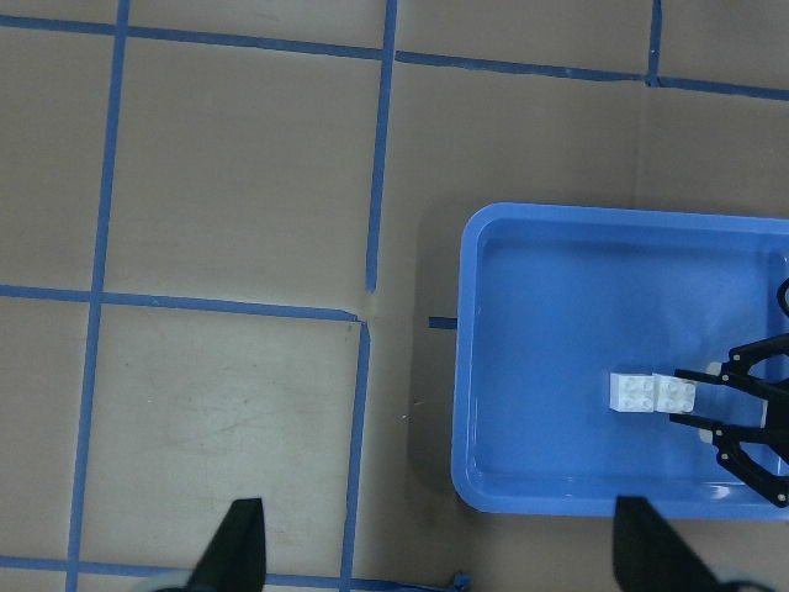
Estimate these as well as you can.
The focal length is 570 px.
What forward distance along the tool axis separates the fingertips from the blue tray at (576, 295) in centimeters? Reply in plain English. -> Along the gripper's pointing direction, the blue tray at (576, 295) lies ahead of the fingertips by 37.4 cm.
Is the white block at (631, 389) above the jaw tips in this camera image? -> Yes.
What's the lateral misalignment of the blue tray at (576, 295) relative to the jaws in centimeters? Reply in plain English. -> Compared with the fingertips, the blue tray at (576, 295) sits off to the side by 15.0 cm to the right.
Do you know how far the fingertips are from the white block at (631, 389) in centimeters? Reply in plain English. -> From the fingertips, the distance to the white block at (631, 389) comes to 39.8 cm.
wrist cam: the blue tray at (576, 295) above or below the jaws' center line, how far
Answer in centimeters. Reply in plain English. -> For the arm to point straight at the blue tray at (576, 295), its up/down shift in the gripper's own frame is 1.8 cm up.
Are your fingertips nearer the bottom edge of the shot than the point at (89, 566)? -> No.
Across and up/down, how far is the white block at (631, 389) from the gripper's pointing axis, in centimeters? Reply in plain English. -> Aligning the claw with the white block at (631, 389) in the end effector's frame takes 19.2 cm to the right and 6.2 cm down.
